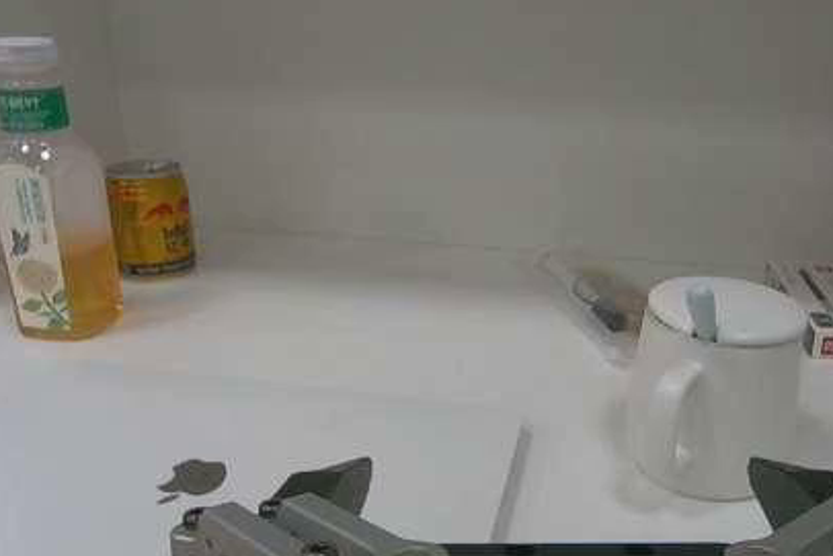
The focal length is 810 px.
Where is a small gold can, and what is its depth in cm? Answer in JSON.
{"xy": [144, 189], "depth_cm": 65.0}
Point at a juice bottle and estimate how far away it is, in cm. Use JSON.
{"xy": [46, 175], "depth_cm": 52.7}
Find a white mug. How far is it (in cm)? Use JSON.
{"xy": [715, 370], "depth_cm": 40.3}
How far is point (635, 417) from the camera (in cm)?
44.9
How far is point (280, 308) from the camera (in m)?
0.637
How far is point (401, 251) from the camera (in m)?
0.766
